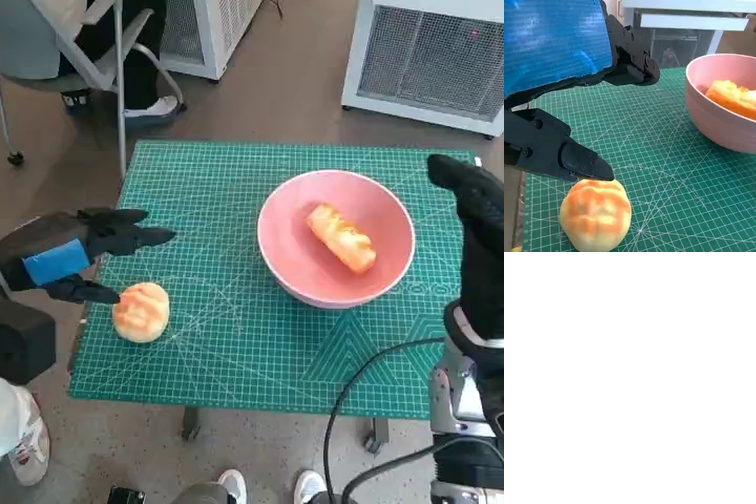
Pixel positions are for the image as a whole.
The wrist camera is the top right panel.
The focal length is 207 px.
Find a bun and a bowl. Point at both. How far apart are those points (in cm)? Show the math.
Bun: pixel (595, 213), depth ≈ 18.3 cm
Bowl: pixel (733, 131), depth ≈ 24.8 cm
Difference across the image ≈ 17.6 cm
Depth difference = 24.8 − 18.3 = 6.5 cm
Total distance = √(difference across the image² + depth difference²) = √(17.6² + 6.5²) = 18.8 cm
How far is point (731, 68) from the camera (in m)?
0.356
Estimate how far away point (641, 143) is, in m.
0.321
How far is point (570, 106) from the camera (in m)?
0.379
